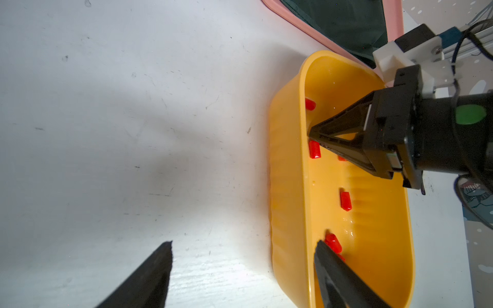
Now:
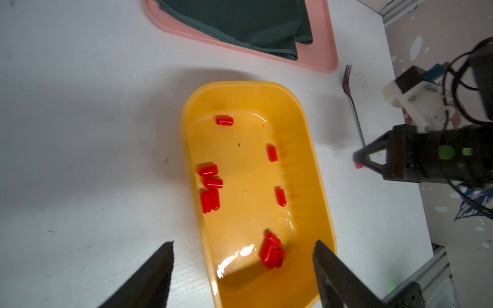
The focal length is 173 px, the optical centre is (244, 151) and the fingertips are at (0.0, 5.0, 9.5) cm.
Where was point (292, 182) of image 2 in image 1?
[359, 187]
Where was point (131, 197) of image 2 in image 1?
[213, 157]
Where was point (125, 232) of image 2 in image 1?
[202, 192]
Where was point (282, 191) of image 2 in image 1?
[347, 194]
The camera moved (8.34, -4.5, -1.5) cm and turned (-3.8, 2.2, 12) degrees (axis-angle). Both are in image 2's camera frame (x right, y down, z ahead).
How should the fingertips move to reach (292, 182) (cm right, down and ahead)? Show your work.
Same point in image 1: (359, 187)
Lens distortion: small
With the camera's turn undone = (359, 187) rotated by (3.8, -2.2, -12) degrees = (353, 151)
Parallax in x = 353 - 292 = 61 px
Pixels from centre = 353 - 244 = 109 px
Depth = (focal length * move right - pixels from centre * move ahead) / parallax = (173 * 8.34 - 109 * (-1.5)) / 61 = (1442.82 - (-163.5)) / 61 = 1606.32 / 61 = 26.3 cm
Right of the camera: about 7.3 cm
Down from the camera: about 4.5 cm
From the fingertips = (right, down, depth) - fingertips = (7.3, 4.5, 26.3) - (0.0, 5.0, 9.5) = (7.3, -0.5, 16.8) cm
Between the fingers? no
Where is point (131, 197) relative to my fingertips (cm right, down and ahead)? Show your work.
Same point in image 1: (213, 157)
Lens distortion: small
With the camera's turn undone = (213, 157) rotated by (3.8, -2.2, -12) degrees = (207, 153)
Parallax in x = 207 - 131 = 76 px
Pixels from centre = 207 - 244 = -37 px
Depth = (focal length * move right - pixels from centre * move ahead) / parallax = (173 * 8.34 - (-37) * (-1.5)) / 76 = (1442.82 - 55.5) / 76 = 1387.32 / 76 = 18.3 cm
Right of the camera: about -12.0 cm
Down from the camera: about 4.6 cm
From the fingertips = (right, down, depth) - fingertips = (-12.0, 4.6, 18.3) - (0.0, 5.0, 9.5) = (-12.0, -0.4, 8.8) cm
Between the fingers? no
